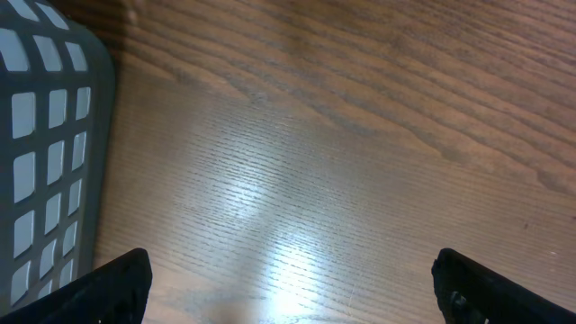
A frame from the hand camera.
the point at (40, 88) or the point at (305, 131) in front = point at (40, 88)
the point at (104, 170) or the point at (30, 112) in front = point at (30, 112)
distance camera to the point at (328, 118) (inches) = 9.3
sensor-to-point at (351, 33) distance (inches) = 8.5
measured depth of the point at (109, 16) (inches) = 8.8
